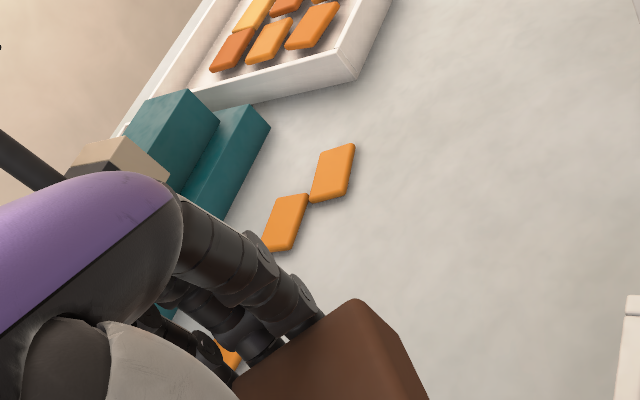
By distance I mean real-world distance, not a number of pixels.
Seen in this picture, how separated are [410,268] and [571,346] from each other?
0.191m

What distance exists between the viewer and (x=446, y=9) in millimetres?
905

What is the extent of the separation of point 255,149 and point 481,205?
439 millimetres

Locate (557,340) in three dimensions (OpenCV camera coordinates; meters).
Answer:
(0.199, 0.117, 0.501)

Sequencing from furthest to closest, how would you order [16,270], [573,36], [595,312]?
[573,36] → [595,312] → [16,270]

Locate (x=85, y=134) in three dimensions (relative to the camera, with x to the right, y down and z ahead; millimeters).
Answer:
(-1063, -297, 2713)

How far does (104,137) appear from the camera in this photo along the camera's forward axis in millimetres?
2782

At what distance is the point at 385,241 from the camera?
0.686 meters

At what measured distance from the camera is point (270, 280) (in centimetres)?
28.3

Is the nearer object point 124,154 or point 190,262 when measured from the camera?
point 190,262

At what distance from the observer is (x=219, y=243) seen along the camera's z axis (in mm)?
244

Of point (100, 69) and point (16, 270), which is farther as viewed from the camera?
point (100, 69)

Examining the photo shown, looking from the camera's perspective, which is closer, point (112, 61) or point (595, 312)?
point (595, 312)

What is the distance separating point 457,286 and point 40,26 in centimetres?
254.3

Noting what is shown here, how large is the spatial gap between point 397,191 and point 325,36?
17.71 inches

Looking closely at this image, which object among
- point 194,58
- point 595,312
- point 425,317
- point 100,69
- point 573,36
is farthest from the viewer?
point 100,69

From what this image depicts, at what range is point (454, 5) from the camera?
89.9 centimetres

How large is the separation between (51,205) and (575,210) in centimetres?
51.7

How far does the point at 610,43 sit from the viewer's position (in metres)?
0.668

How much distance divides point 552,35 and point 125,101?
2.478 meters

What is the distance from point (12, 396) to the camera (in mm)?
106

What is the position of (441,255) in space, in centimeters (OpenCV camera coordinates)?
(12.7, 5.8, 62.6)

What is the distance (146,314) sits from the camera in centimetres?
29.7
